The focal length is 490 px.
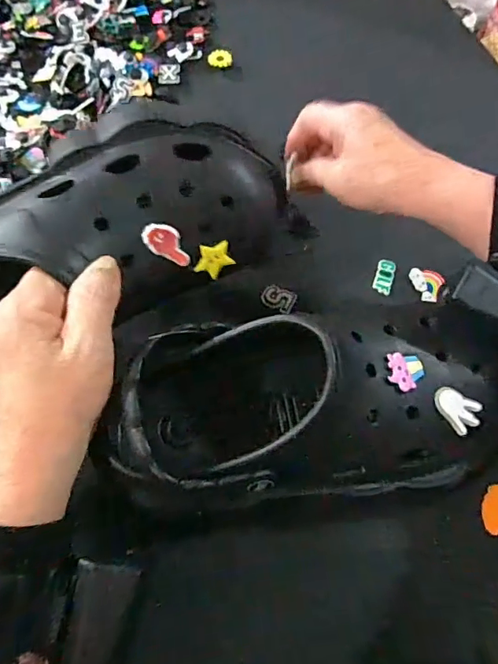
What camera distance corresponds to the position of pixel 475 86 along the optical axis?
1.814 ft

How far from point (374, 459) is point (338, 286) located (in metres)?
0.152

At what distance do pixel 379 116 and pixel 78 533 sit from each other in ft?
1.022

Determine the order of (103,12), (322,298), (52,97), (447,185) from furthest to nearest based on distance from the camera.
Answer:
(103,12)
(52,97)
(322,298)
(447,185)

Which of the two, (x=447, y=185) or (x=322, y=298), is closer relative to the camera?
(x=447, y=185)

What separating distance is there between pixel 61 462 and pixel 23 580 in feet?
0.202

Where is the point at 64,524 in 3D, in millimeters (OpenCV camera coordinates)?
(-98, 100, 262)

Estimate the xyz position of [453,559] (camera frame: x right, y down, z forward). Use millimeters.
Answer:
(129, 143, 322)

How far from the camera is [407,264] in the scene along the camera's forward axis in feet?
1.341

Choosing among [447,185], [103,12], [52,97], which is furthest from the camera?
[103,12]

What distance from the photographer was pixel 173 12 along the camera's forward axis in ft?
1.725

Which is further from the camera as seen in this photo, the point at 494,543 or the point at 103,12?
the point at 103,12

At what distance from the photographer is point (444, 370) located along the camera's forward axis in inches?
11.43

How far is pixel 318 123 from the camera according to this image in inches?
13.30

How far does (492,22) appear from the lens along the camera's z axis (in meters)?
0.651

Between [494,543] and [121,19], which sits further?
[121,19]

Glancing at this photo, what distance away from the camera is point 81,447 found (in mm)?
244

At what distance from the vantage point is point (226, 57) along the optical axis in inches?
19.88

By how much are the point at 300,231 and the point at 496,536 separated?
10.13 inches

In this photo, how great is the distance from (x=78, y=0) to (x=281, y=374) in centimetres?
49.2

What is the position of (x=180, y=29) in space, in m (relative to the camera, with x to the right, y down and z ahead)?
(-0.077, -0.338, 0.523)

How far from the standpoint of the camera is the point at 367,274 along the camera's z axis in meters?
0.409

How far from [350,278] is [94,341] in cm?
24.0
